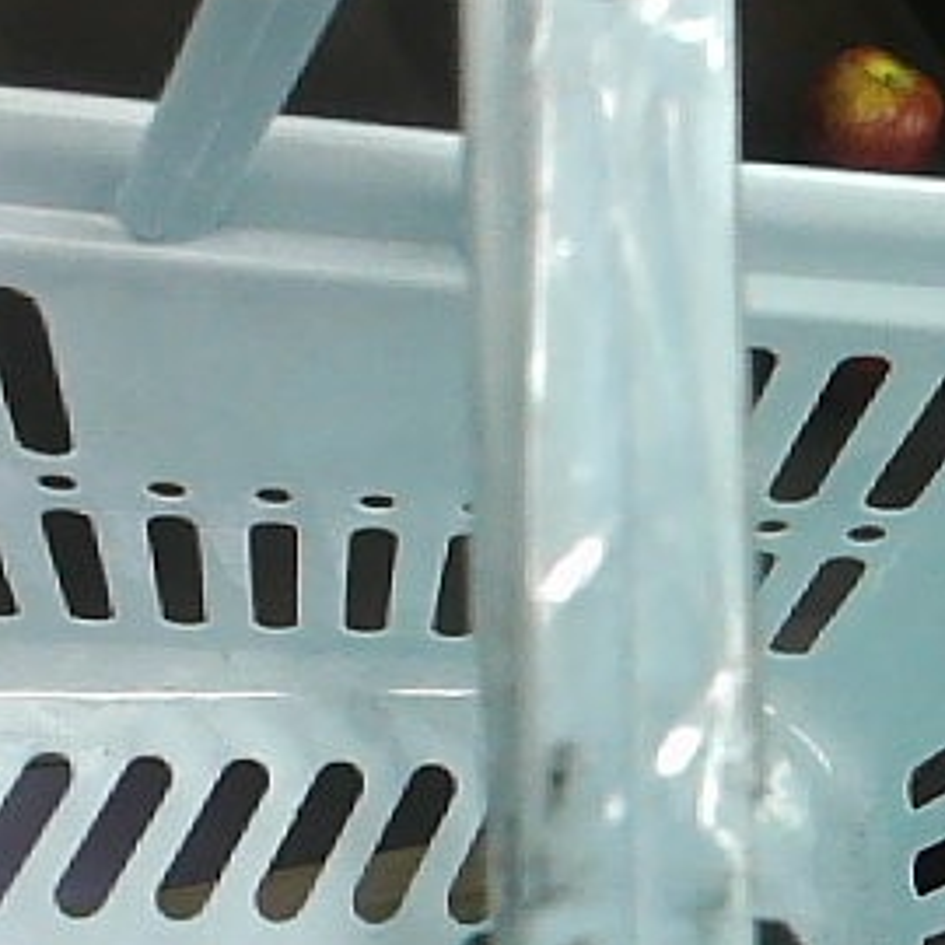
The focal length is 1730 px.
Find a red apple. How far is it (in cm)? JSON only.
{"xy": [873, 106], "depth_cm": 87.3}
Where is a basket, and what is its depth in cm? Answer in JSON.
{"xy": [19, 806], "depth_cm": 31.8}
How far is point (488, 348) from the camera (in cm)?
9.5
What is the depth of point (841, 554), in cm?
28.7
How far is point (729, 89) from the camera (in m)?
0.10
